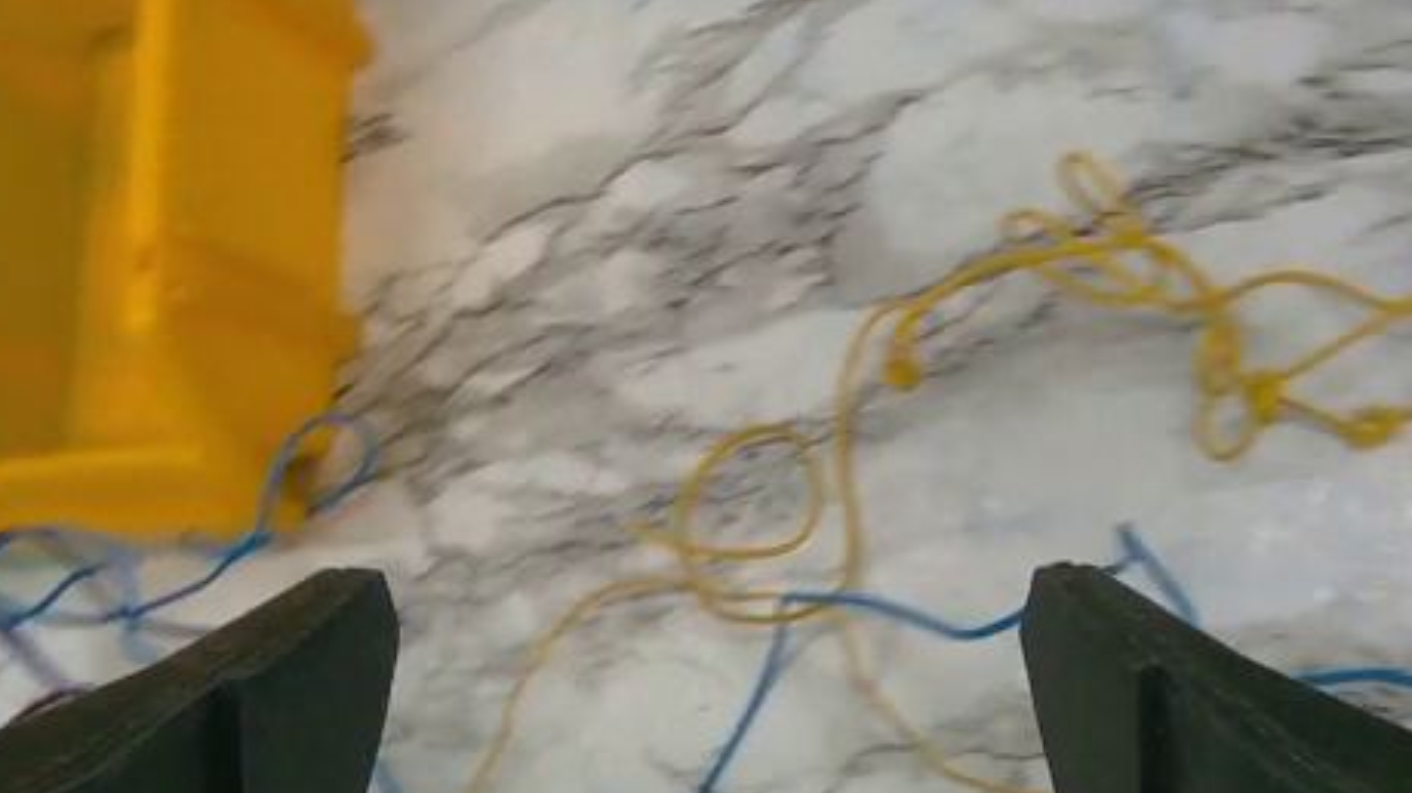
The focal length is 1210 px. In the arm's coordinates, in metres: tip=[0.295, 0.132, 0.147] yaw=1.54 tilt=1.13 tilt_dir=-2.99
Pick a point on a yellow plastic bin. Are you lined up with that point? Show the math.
Yellow plastic bin: at (66, 311)
Where the gripper would land, going straight down: (940, 651)
Offset right in the picture ≈ -0.269 m
Offset up in the picture ≈ 0.111 m
Picture right, in the arm's axes = (cos(yaw), sin(yaw)) = (cos(1.54), sin(1.54)) = (0.031, 1.000)
Picture up, in the arm's axes = (-sin(yaw), cos(yaw)) = (-1.000, 0.031)
Move = offset right × picture right + offset up × picture up = -0.269 × (0.031, 1.000) + 0.111 × (-1.000, 0.031) = (-0.119, -0.266) m
Target = tip + move = (0.295, 0.132) + (-0.119, -0.266) = (0.176, -0.134) m
Distance to move = √((-0.119)² + (-0.266)²) = 0.291 m
Lined up (within 0.02 m)? 0.291 ≥ 0.02, so no
